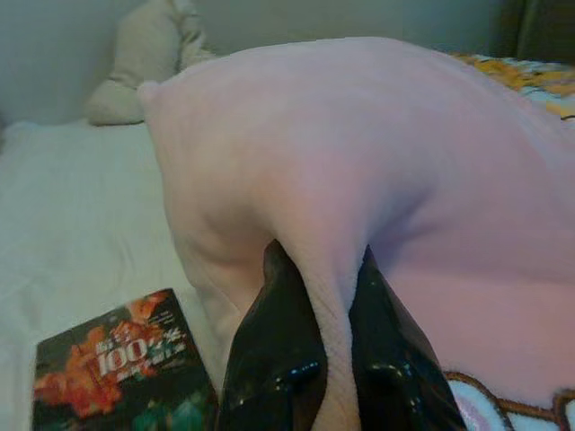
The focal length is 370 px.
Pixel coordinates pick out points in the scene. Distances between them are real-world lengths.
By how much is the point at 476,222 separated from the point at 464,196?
0.011m

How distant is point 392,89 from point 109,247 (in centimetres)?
51.4

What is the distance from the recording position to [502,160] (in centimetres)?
14.7

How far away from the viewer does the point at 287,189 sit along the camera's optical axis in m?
0.074

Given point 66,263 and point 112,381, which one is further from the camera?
point 66,263

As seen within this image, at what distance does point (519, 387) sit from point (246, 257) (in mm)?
89

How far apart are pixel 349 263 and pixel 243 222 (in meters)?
0.036

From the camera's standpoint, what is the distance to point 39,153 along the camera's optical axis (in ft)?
2.960

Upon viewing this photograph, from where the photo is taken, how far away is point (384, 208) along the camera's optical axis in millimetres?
86

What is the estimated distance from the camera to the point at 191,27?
1.088 metres

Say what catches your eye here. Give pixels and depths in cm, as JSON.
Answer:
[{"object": "small book", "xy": [113, 373], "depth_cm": 34.6}]

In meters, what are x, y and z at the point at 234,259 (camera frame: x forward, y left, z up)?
(0.115, 0.017, -0.013)

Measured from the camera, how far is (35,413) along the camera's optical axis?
1.062ft

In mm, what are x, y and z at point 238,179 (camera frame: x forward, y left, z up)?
(93, 13, 10)

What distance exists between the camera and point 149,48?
40.85 inches

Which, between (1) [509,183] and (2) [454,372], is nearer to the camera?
(2) [454,372]

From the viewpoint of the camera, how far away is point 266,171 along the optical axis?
0.084 m

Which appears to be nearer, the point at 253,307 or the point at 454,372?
the point at 253,307
